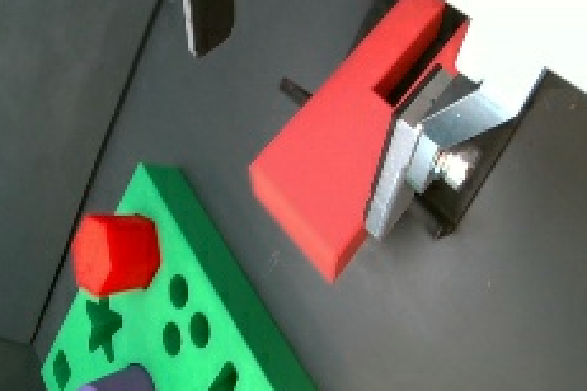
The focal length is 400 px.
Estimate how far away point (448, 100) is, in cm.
10.0
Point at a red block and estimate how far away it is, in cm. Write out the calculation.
Location: (113, 255)
Opposite edges: (72, 256), (158, 256)
Size in the image = 158 - 72 = 86 px
True size ≈ 6.9 cm
Distance from the camera = focal length * true size / size in the image = 400 * 6.9 / 86 = 32.1 cm
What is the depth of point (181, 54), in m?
0.406
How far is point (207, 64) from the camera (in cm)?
38.9
